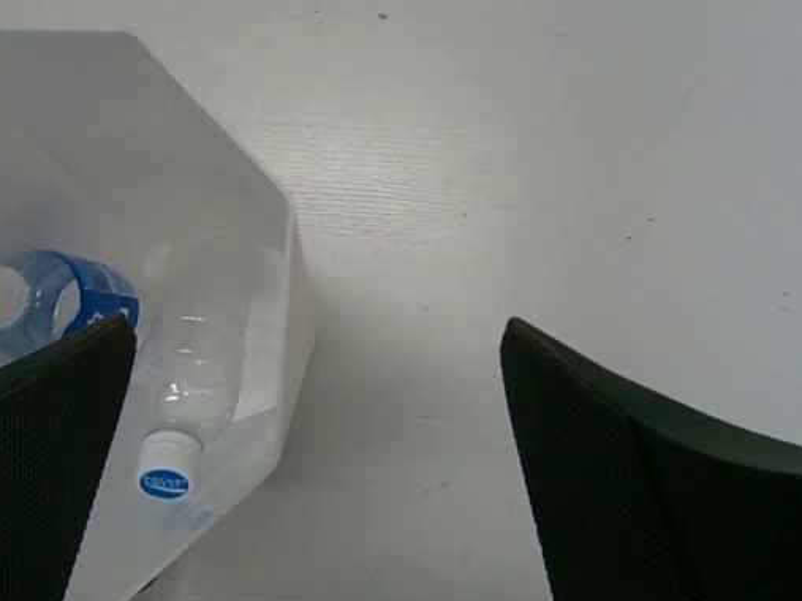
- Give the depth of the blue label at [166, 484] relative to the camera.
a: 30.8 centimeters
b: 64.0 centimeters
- a
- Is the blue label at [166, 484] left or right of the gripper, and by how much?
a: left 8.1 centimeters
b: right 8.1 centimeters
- a
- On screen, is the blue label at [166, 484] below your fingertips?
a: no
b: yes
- b
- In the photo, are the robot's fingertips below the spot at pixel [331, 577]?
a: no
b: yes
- a
